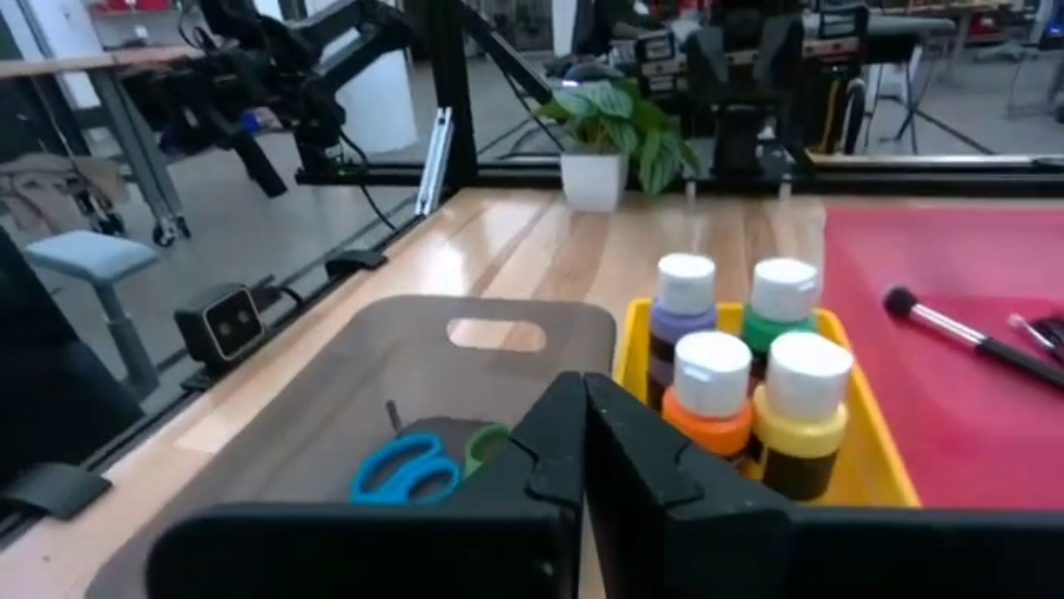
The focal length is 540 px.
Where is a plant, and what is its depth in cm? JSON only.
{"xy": [610, 118], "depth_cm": 56.0}
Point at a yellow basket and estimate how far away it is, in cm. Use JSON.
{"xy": [870, 481], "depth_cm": 21.3}
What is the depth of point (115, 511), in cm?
28.7
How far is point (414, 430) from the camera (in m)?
0.321
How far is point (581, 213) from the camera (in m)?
0.641
